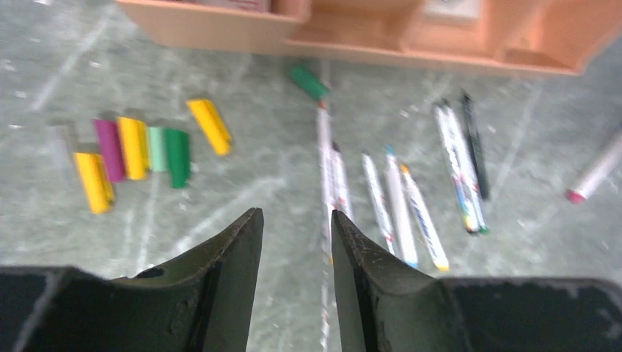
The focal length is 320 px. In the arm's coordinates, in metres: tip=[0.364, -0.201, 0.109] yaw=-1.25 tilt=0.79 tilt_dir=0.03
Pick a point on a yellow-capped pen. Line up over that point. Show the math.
Yellow-capped pen: at (89, 161)
Spot straight below the gripper: (267, 182)
Offset right in the image ~ -0.117 m
Offset up in the image ~ 0.019 m
Image right, in the arm's axes = (cos(yaw), sin(yaw)) = (cos(-1.25), sin(-1.25)) = (0.315, -0.949)
Image up, in the arm's axes = (-sin(yaw), cos(yaw)) = (0.949, 0.315)
Move = offset right * image right + offset up * image up = -0.117 * (0.315, -0.949) + 0.019 * (0.949, 0.315) = (-0.019, 0.117) m
Goal = tip + move = (0.364, -0.201) + (-0.019, 0.117) = (0.345, -0.084) m
Distance to move = sqrt((-0.019)**2 + 0.117**2) = 0.119 m
Already lined up (within 0.02 m)? 0.119 >= 0.02, so no
